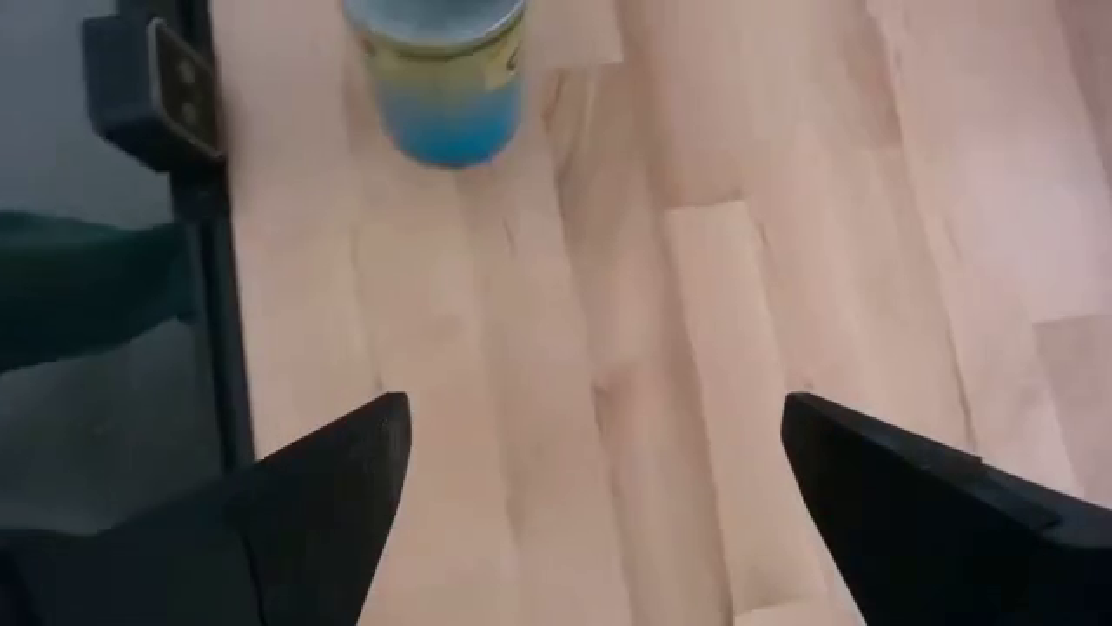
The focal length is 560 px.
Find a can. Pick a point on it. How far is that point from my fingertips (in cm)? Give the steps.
Where the fingertips would meet: pixel (606, 414), depth ≈ 10.9 cm
Can: pixel (442, 44), depth ≈ 17.2 cm
Ahead = object depth - fingertip depth = 17.2 - 10.9 = 6.3 cm
Right of the fingertips ≈ -4.4 cm
Down from the fingertips ≈ -10.3 cm
Total distance = √(ahead² + right² + down²) = √(6.3² + (-4.4)² + (-10.3)²) = 12.9 cm
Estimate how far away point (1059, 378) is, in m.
0.28
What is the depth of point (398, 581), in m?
0.23
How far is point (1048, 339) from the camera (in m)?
0.28
